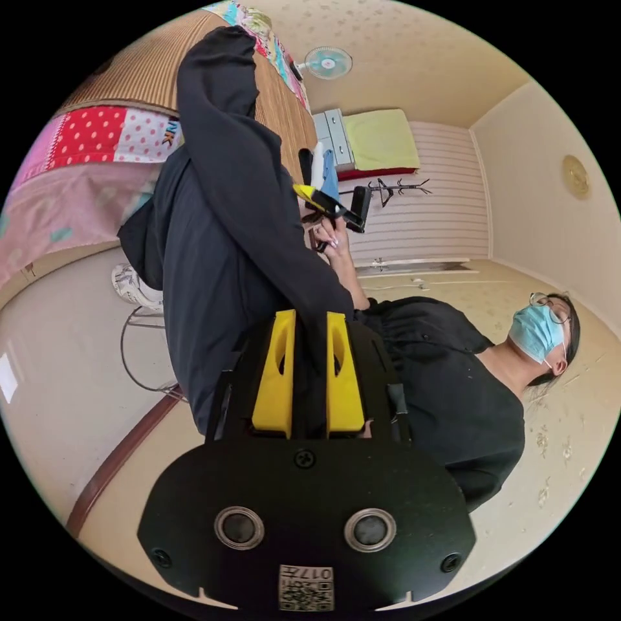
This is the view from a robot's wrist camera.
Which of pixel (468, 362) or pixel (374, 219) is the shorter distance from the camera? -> pixel (468, 362)
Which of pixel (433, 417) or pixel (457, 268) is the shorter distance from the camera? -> pixel (433, 417)
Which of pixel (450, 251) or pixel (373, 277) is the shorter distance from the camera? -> pixel (373, 277)
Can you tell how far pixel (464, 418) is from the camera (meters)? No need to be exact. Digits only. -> 0.2
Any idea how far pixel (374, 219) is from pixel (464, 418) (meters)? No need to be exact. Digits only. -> 2.9
